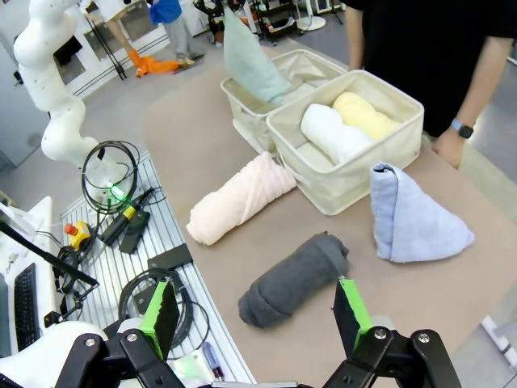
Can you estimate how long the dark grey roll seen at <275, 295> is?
211 mm
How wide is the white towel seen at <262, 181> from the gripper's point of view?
87 mm
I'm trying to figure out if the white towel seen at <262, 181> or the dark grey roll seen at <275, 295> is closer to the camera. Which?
the dark grey roll
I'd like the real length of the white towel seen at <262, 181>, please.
240 mm
